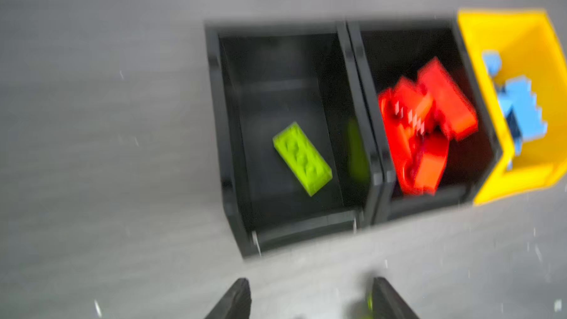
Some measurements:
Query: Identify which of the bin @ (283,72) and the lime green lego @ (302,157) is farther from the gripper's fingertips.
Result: bin
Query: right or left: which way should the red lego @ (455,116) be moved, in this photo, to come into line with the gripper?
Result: left
